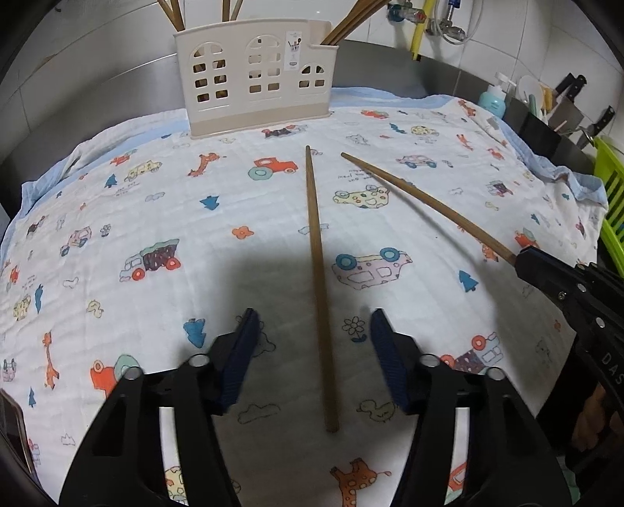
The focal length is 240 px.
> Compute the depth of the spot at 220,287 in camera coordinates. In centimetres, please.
13.7 centimetres
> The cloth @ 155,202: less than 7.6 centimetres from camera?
No
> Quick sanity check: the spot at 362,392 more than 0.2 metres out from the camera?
No
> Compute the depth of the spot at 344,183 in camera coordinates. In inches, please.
8.0 inches
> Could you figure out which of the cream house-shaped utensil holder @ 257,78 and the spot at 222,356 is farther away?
The cream house-shaped utensil holder @ 257,78
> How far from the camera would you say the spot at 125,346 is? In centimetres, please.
10.5 centimetres
